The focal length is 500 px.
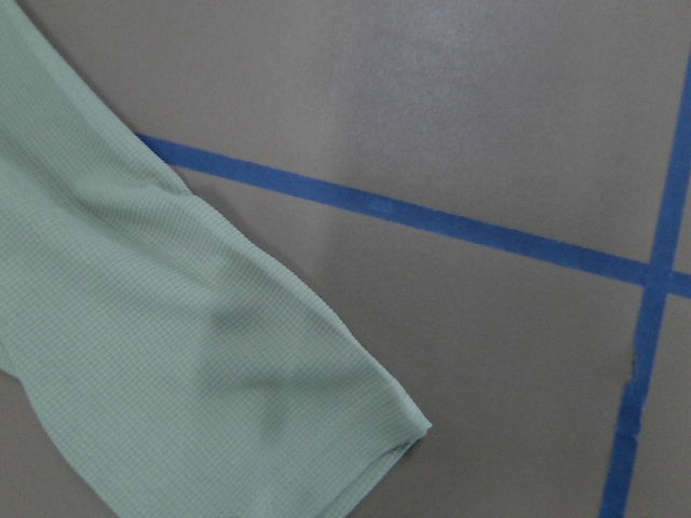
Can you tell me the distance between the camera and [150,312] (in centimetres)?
20.5

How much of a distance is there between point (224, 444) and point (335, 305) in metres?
0.071

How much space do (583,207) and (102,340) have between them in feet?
0.690

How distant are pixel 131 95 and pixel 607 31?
21.6 centimetres

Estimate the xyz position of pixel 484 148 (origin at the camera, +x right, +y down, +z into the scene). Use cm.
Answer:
(6.0, -4.8, 21.9)

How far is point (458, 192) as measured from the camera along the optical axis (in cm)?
21.6

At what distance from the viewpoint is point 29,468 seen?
0.673 feet

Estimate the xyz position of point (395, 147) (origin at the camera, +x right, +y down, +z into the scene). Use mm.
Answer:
(21, -48, 219)

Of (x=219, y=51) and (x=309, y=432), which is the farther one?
(x=219, y=51)

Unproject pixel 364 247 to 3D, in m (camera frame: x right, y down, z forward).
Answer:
(0.008, -0.004, 0.214)

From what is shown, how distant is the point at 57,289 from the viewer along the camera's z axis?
20.8cm

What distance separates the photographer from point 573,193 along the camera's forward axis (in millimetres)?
216

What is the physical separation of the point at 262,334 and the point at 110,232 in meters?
0.078

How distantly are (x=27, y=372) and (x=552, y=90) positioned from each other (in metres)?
0.254

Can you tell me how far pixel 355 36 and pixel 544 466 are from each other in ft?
0.662

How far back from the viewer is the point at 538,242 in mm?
213

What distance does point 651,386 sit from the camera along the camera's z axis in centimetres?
20.6

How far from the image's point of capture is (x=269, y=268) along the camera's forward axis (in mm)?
208

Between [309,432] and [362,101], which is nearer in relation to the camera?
[309,432]

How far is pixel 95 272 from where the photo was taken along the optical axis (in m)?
0.206
